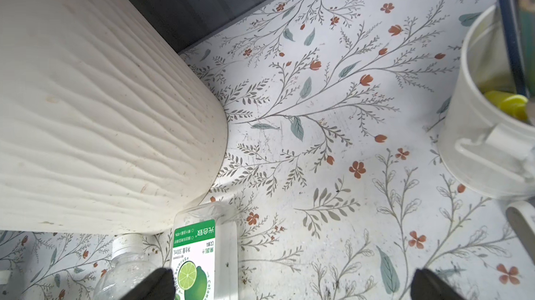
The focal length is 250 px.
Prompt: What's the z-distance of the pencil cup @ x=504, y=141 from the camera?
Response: About 13.0 cm

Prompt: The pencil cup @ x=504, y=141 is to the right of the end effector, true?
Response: Yes

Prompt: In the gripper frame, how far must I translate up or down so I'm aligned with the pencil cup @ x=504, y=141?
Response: 3.0 cm up

